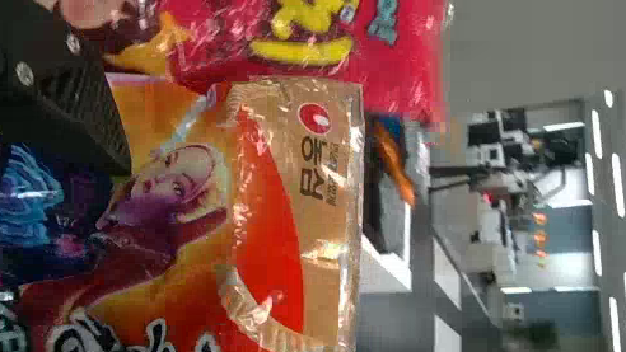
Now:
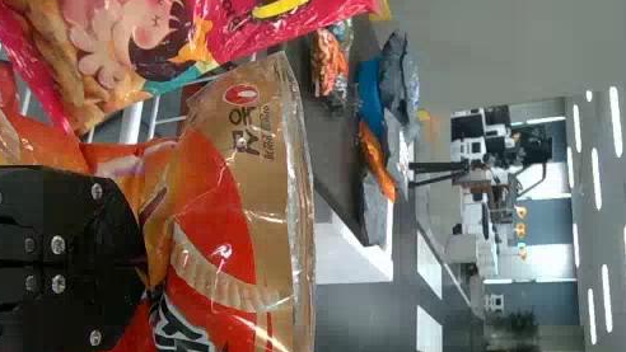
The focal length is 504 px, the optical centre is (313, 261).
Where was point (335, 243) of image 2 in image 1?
hidden
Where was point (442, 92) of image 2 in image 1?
[461, 93]
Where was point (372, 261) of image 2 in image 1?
[389, 270]
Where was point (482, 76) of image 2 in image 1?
[504, 76]
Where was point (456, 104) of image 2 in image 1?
[475, 106]
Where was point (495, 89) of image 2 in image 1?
[517, 89]
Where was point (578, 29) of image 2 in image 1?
[607, 23]
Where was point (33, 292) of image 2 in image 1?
on the gripper
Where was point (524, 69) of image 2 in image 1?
[548, 67]
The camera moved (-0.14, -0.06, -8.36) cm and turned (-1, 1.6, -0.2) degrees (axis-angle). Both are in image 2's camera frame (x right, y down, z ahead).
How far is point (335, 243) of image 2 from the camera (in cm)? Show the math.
Match in image 1: hidden, so can't triangulate
Depth by eye: about 180.5 cm
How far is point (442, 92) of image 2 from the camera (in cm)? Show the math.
Match in image 1: (461, 93)
Lens distortion: small
Corrected for the turn = (461, 93) rotated by (1, -1.6, 0.2) degrees = (447, 85)
Shift in y = 85 - 92 = -7 px, too small to triangulate
Depth by eye: about 204.0 cm
